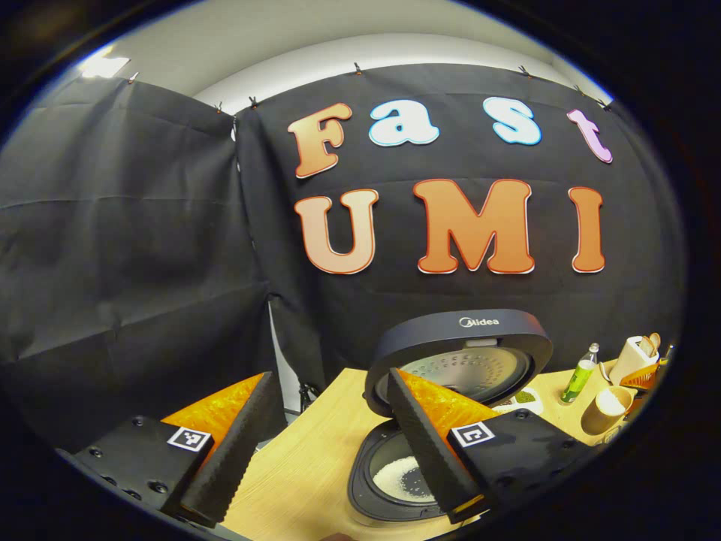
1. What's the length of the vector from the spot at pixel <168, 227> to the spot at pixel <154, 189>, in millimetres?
approx 153 mm
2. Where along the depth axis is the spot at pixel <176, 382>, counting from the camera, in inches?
It's about 19.2 in away.
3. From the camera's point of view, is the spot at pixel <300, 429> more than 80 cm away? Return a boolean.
False
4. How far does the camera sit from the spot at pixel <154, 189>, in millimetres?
491 mm.
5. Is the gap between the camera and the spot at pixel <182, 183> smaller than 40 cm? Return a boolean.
False
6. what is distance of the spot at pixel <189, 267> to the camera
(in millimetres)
The depth is 628 mm.
